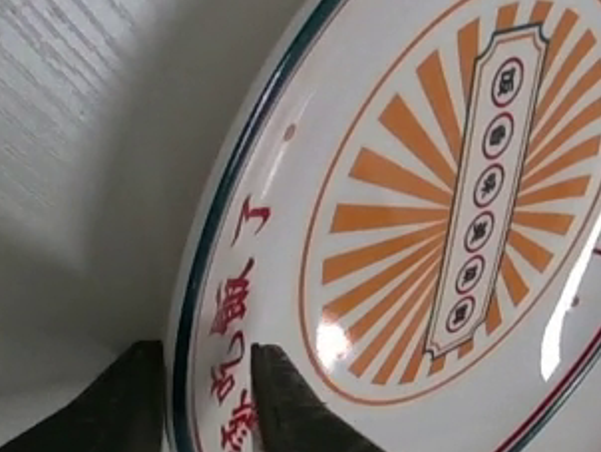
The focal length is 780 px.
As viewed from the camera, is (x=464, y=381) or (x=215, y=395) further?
(x=464, y=381)

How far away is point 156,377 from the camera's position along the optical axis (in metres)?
0.125

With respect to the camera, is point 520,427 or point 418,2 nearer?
point 418,2

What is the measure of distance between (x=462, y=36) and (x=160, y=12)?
0.060 meters

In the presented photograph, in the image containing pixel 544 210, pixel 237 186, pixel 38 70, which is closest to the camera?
pixel 38 70

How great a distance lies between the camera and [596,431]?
1.031 feet

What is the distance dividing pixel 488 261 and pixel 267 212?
0.244ft

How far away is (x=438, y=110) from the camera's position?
151 mm

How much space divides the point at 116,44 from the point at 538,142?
105mm

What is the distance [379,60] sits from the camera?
0.441 feet

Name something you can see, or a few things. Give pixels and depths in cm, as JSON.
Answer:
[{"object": "plate", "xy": [486, 164], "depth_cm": 16.8}]

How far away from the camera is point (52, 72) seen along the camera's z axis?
103 mm

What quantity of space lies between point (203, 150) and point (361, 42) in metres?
0.031

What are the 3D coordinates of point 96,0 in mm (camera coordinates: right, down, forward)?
(-27, -30, 103)

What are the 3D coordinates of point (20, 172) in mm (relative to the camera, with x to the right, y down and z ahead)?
(-39, -7, 105)

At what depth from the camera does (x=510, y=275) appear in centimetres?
19.7

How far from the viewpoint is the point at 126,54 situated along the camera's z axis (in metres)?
0.109

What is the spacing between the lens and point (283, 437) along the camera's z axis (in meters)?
0.095
